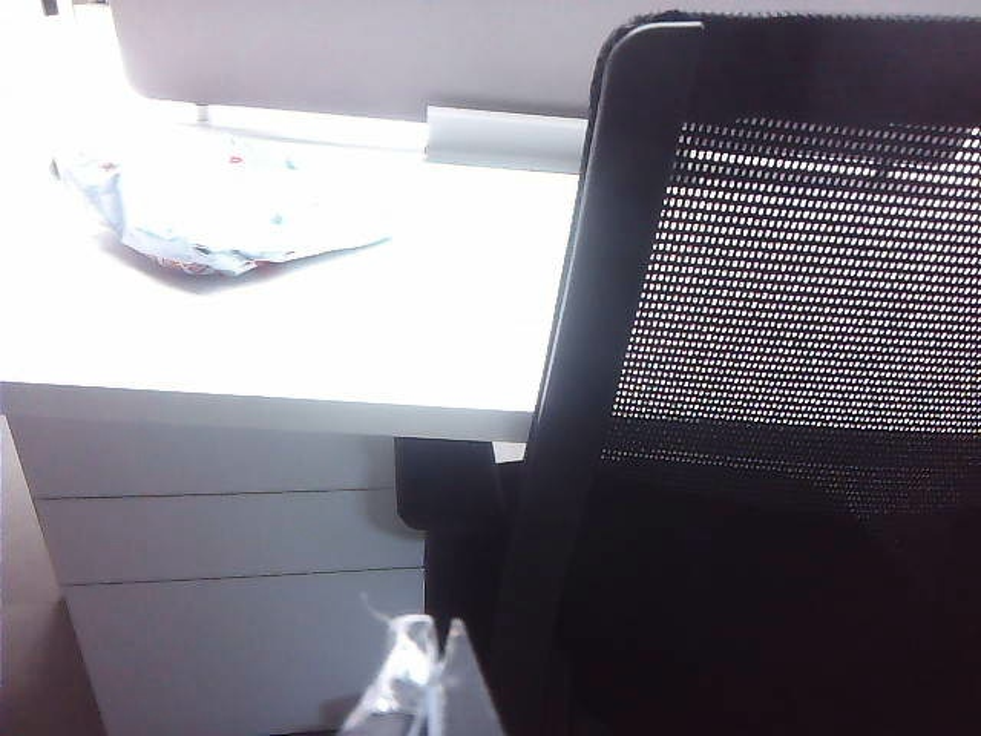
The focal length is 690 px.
Distance from the fingertips to the seat located at (x=733, y=540): 15 inches.
